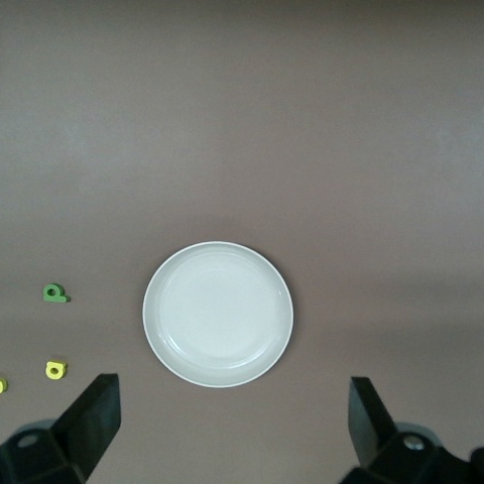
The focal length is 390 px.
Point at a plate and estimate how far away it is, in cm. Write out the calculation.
Location: (217, 308)
Endpoints: (143, 314), (292, 314)
Apparent size = 292 - 143 = 149 px
True size: about 19.7 cm
Depth = focal length * true size / apparent size = 390 * 19.7 / 149 = 51.6 cm
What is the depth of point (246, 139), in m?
0.511
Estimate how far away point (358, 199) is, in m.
0.515
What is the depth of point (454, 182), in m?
0.509
